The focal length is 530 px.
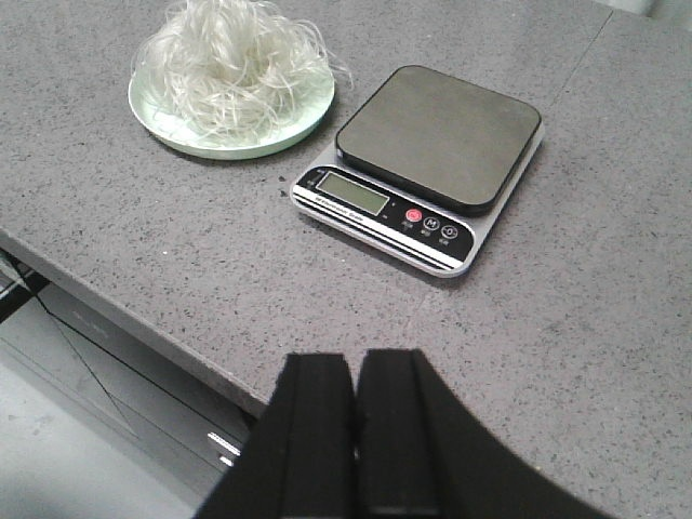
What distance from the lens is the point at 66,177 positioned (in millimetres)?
433

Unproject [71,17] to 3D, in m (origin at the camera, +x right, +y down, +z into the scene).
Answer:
(-0.295, -0.250, 0.586)

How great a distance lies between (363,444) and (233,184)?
0.375 metres

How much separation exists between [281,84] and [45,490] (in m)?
1.006

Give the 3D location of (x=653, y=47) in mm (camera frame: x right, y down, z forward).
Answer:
(353, -227, 609)

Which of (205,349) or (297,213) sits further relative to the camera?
(297,213)

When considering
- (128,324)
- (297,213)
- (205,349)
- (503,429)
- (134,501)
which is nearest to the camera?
(503,429)

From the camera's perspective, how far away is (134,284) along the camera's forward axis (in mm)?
371

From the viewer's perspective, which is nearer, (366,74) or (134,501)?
(366,74)

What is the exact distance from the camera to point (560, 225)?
42.7 centimetres

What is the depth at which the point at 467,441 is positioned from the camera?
0.080m

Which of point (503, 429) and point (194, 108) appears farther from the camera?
point (194, 108)

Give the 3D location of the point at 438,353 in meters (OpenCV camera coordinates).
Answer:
(0.063, 0.069, 0.349)

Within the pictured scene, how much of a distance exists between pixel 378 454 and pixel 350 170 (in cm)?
35.4

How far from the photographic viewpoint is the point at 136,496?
1055mm

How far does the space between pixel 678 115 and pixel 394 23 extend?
0.312m

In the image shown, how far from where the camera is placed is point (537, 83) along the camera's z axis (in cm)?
55.1

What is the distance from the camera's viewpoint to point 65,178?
43.2 centimetres

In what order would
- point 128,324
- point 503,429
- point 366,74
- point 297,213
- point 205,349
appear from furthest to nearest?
point 366,74
point 297,213
point 128,324
point 205,349
point 503,429

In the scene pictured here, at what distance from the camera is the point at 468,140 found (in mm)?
431

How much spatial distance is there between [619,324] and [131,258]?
346 millimetres

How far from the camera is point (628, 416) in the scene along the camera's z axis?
32.9 cm

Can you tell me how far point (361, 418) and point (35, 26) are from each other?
0.641 m
